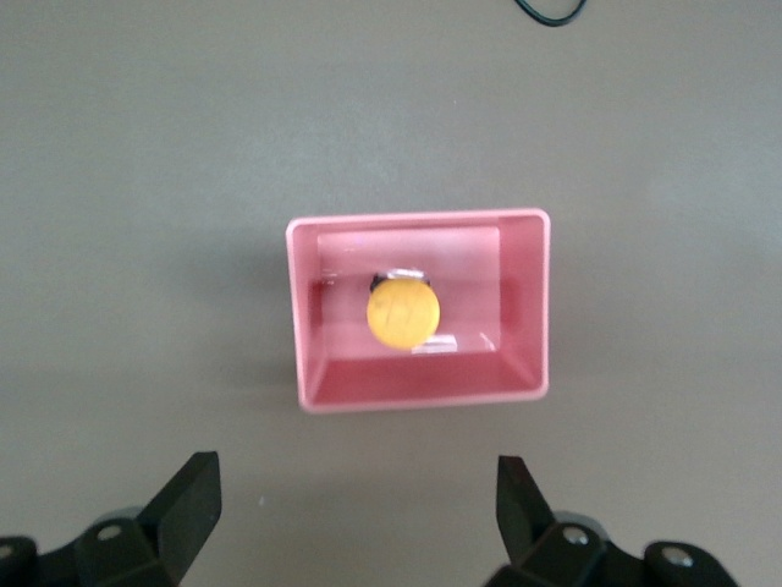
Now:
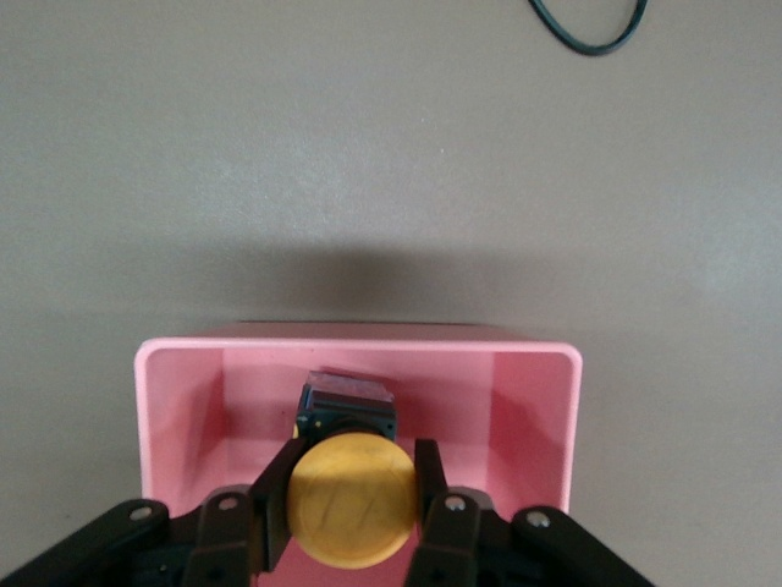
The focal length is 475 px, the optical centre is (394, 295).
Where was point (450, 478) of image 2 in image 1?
[475, 331]
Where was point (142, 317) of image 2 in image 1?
[262, 229]
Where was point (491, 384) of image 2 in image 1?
[499, 262]
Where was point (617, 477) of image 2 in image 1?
[593, 326]
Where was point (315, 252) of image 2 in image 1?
[374, 177]
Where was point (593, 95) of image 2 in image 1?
[557, 54]
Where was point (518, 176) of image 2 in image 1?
[508, 115]
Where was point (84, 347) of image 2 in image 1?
[226, 252]
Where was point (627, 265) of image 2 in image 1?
[590, 173]
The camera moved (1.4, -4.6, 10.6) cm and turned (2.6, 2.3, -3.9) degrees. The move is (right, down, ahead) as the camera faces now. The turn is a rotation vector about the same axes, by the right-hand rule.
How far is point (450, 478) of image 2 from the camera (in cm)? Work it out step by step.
Match in image 1: (475, 331)
Lens distortion: small
With the camera's turn undone = (475, 331) rotated by (-2.6, -2.3, 3.9) degrees = (452, 357)
Parallax in y = 357 − 478 = -121 px
Pixels from centre = 357 − 295 = 62 px
Depth = (focal length × move down − pixels from centre × move ahead) ÷ parallax = (475 × (-4.6) − 62 × 10.6) ÷ (-121) = (-2185 − 657.2) ÷ (-121) = -2842.2 ÷ (-121) = 23.5 cm
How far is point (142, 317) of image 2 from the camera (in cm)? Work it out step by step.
Match in image 1: (262, 229)
Lens distortion: small
With the camera's turn undone = (262, 229) rotated by (-2.6, -2.3, 3.9) degrees = (246, 241)
Parallax in x = 246 − 142 = 104 px
Pixels from centre = 246 − 394 = -148 px
Depth = (focal length × move right − pixels from centre × move ahead) ÷ parallax = (475 × 1.4 − (-148) × 10.6) ÷ 104 = (665 − (-1568.8)) ÷ 104 = 2233.8 ÷ 104 = 21.5 cm
